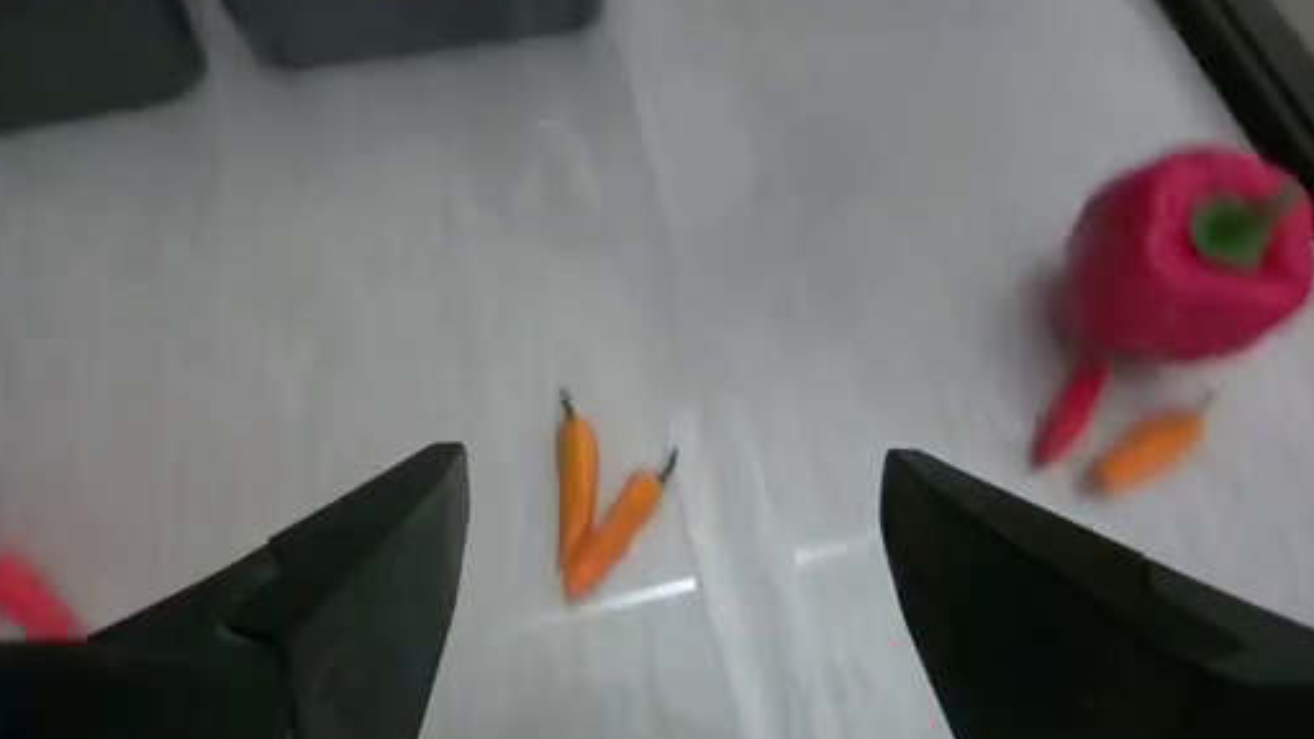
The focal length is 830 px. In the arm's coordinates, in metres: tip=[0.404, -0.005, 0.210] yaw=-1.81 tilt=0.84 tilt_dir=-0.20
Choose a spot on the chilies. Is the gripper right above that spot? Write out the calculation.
Chilies: pixel (617, 535)
Going straight down, the gripper lands at: (655, 657)
Gap right in the picture ≈ -0.013 m
Gap up in the picture ≈ 0.041 m
Picture right, in the arm's axes = (cos(yaw), sin(yaw)) = (cos(-1.81), sin(-1.81)) = (-0.237, -0.972)
Picture up, in the arm's axes = (-sin(yaw), cos(yaw)) = (0.972, -0.237)
Move = gap right × picture right + gap up × picture up = -0.013 × (-0.237, -0.972) + 0.041 × (0.972, -0.237) = (0.043, 0.003) m
New position = tip + move = (0.404, -0.005) + (0.043, 0.003) = (0.447, -0.002) m
Distance to move = √(0.043² + 0.003²) = 0.043 m
Lined up (within 0.02 m)? 0.043 ≥ 0.02, so no
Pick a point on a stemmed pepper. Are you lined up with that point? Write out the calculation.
Stemmed pepper: pixel (1192, 252)
Going straight down, the gripper lands at: (655, 657)
Gap right in the picture ≈ 0.192 m
Gap up in the picture ≈ 0.127 m
Picture right, in the arm's axes = (cos(yaw), sin(yaw)) = (cos(-1.81), sin(-1.81)) = (-0.237, -0.972)
Picture up, in the arm's axes = (-sin(yaw), cos(yaw)) = (0.972, -0.237)
Move = gap right × picture right + gap up × picture up = 0.192 × (-0.237, -0.972) + 0.127 × (0.972, -0.237) = (0.078, -0.217) m
New position = tip + move = (0.404, -0.005) + (0.078, -0.217) = (0.482, -0.222) m
Distance to move = √(0.078² + (-0.217)²) = 0.231 m
Lined up (within 0.02 m)? 0.231 ≥ 0.02, so no
